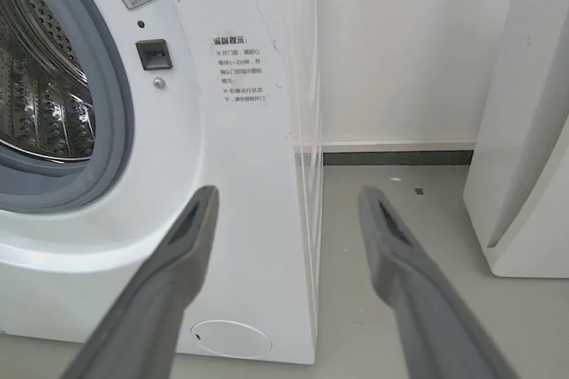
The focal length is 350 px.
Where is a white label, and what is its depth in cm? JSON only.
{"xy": [237, 56], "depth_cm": 23.3}
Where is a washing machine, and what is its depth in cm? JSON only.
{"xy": [3, 164], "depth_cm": 44.5}
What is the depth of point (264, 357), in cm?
51.2
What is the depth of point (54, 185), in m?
0.39
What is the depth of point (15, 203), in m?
0.39
